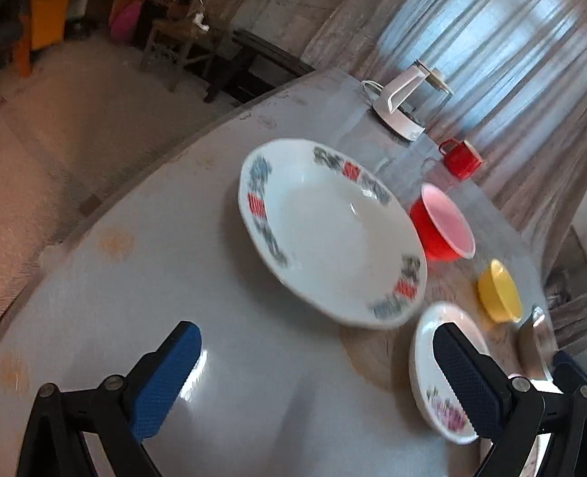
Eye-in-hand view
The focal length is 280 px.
Operator: How much depth separates the yellow bowl near (x=498, y=292) from the spot at (x=324, y=37)? Give it in centimeters.
Robot: 114.6
Operator: Give me the depth of the rose-patterned white dish near (x=432, y=373). Give it in centimeters.
Robot: 22.3
Operator: how far between the rose-patterned white dish near (x=432, y=373) and the yellow bowl near (x=498, y=292)
Give it in centimeters.
Robot: 19.4
Operator: In this image, which is closer: the spot at (x=106, y=180) or the spot at (x=324, y=243)?
Robot: spot at (x=324, y=243)
Operator: the depth at the spot at (x=261, y=401)? Give it in centimeters.
Robot: 15.8
Operator: Is the spot at (x=123, y=99) set back farther from the camera than the spot at (x=170, y=79)?
Robot: No.
Operator: What is the depth value of the spot at (x=175, y=84)? Give it in centimeters.
Robot: 157.0
